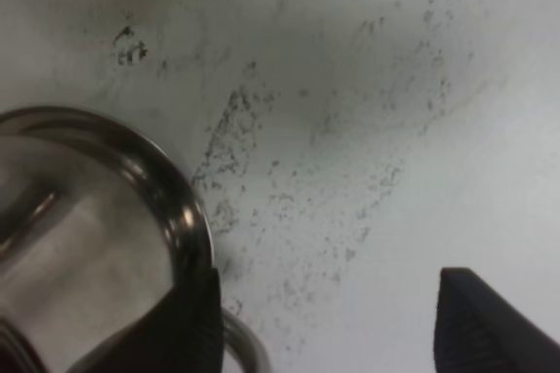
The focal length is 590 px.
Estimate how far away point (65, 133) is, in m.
0.18
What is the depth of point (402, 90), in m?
0.18
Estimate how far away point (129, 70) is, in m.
0.18
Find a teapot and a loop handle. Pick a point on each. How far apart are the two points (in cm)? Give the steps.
Teapot: at (88, 240), depth ≈ 15.1 cm
Loop handle: at (248, 351), depth ≈ 20.5 cm
Difference across the image ≈ 5.9 cm
Depth difference = 20.5 − 15.1 = 5.4 cm
Straight-line distance = √(difference across the image² + depth difference²) = √(5.9² + 5.4²) = 8.0 cm
